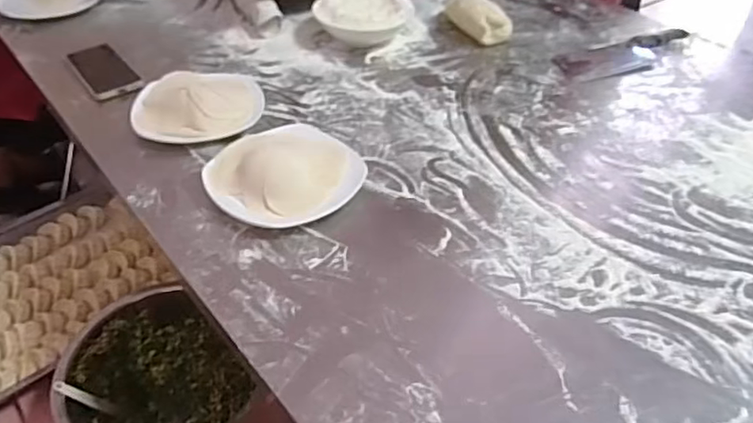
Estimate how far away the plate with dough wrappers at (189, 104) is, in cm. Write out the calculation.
Opposite edges: (130, 108), (264, 108)
Real span ~ 18.9 cm
Span in the image = 264 - 130 = 134 px
Focal length ~ 590 px
Distance = focal length * real span / span in the image = 590 * 18.9 / 134 = 83.2 cm
